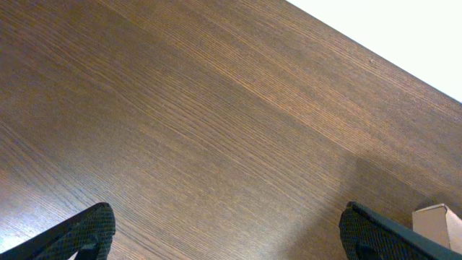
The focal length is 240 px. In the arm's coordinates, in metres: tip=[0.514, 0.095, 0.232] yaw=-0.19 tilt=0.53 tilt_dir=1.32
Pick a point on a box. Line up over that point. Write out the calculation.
Box: at (437, 223)
Where the gripper would land: (225, 166)
Error right in the picture ≈ 0.278 m
Error up in the picture ≈ -0.071 m
Picture right, in the arm's axes = (cos(yaw), sin(yaw)) = (cos(-0.19), sin(-0.19)) = (0.982, -0.189)
Picture up, in the arm's axes = (-sin(yaw), cos(yaw)) = (0.189, 0.982)
Move = error right · picture right + error up · picture up = 0.278 · (0.982, -0.189) + (-0.071) · (0.189, 0.982) = (0.260, -0.122) m
Goal = tip + move = (0.514, 0.095) + (0.260, -0.122) = (0.774, -0.027) m
Distance to move = √(0.260² + (-0.122)²) = 0.287 m
Lined up before moving (within 0.02 m)? 0.287 ≥ 0.02, so no
